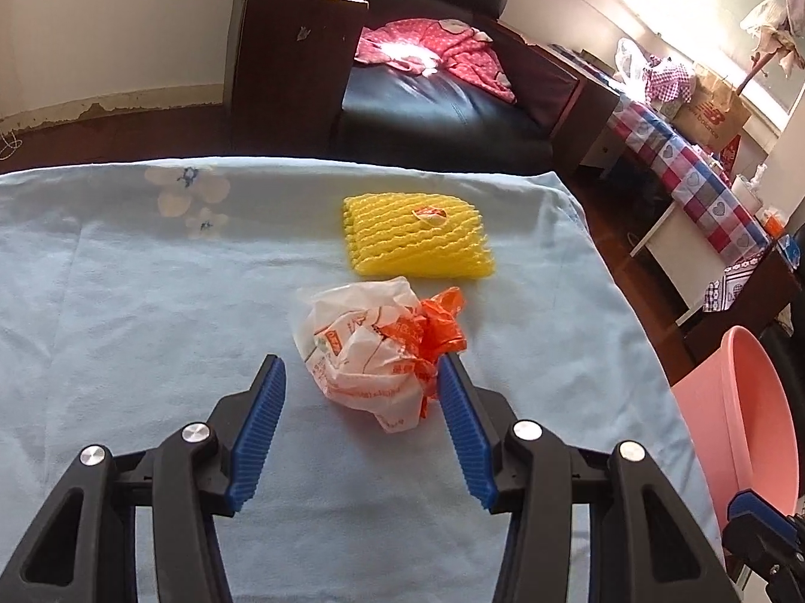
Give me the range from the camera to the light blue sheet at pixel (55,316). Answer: 0.126 m
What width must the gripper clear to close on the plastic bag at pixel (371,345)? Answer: 0.058 m
